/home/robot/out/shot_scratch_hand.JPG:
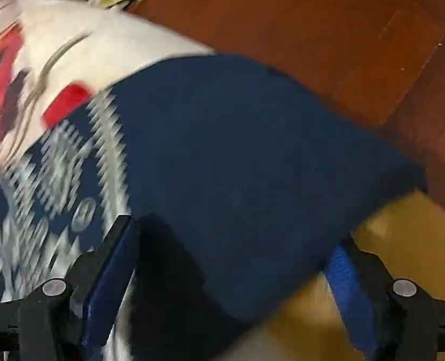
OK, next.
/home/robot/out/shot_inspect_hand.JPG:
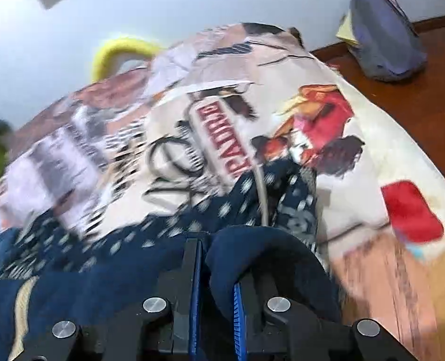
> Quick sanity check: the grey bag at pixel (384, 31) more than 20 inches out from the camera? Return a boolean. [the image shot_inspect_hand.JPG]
True
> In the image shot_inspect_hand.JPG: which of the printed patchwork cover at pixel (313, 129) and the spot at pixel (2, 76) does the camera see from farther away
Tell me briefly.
I think the spot at pixel (2, 76).
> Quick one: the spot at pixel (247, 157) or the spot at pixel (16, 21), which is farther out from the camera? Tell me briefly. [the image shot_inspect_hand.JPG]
It would be the spot at pixel (16, 21).
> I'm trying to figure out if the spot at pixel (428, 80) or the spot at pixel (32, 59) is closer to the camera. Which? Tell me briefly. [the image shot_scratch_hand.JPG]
The spot at pixel (32, 59) is the nearer one.
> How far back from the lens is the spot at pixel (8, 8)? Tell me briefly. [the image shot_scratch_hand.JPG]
Maybe 15.1 inches.
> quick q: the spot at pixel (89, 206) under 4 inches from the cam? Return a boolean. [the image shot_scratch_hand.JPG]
False
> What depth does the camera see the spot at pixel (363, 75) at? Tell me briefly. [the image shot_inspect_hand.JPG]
The spot at pixel (363, 75) sits about 43.4 inches away.
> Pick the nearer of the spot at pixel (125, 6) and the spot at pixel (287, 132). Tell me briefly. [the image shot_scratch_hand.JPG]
The spot at pixel (287, 132) is closest.
